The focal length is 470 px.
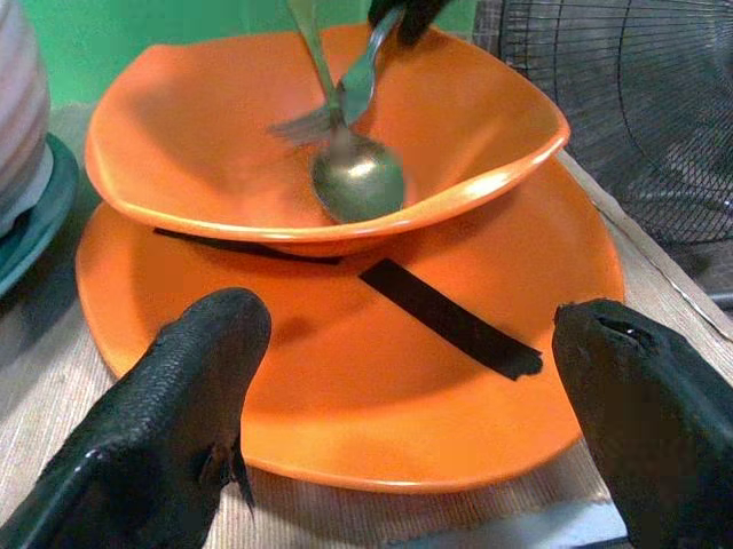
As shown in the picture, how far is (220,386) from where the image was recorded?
76mm

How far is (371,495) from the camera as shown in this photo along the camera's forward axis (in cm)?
12.8

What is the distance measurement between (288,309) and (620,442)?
12.2 cm

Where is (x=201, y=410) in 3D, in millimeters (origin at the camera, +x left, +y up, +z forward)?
(25, -20, 68)

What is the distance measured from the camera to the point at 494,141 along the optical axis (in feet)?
0.636

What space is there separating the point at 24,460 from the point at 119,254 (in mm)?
77

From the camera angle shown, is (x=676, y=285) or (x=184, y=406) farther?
(x=676, y=285)

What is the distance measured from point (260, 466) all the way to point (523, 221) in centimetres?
14.1

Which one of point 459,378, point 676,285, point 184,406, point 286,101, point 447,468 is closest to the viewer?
point 184,406

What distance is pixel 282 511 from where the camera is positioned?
12.6cm

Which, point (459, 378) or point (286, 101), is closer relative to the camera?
point (459, 378)

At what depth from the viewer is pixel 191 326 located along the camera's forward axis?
0.251 feet

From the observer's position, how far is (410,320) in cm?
16.9

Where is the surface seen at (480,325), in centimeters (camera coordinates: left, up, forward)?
(-3.9, -1.8, 16.5)

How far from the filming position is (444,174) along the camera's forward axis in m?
0.209

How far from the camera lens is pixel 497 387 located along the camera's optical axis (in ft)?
0.471

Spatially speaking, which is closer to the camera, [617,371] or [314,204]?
[617,371]

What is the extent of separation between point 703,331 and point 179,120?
8.88 inches

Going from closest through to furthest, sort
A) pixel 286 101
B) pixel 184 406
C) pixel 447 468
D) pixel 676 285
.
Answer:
pixel 184 406
pixel 447 468
pixel 676 285
pixel 286 101

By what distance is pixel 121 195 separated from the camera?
5.50 inches

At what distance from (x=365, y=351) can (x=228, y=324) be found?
0.085 meters

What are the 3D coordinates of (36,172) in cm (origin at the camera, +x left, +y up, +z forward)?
(13.6, 4.2, 18.8)

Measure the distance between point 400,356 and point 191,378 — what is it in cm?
9.9
